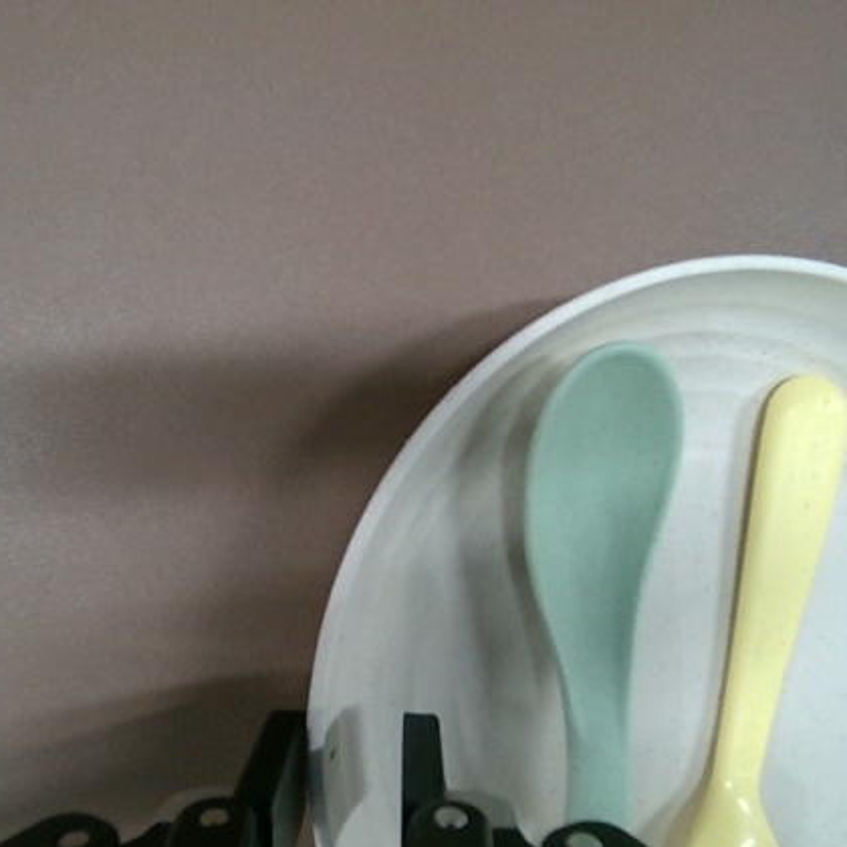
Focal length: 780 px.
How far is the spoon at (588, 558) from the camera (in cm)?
17.1
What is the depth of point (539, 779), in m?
0.184
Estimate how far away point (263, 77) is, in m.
0.166
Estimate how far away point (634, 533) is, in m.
0.173
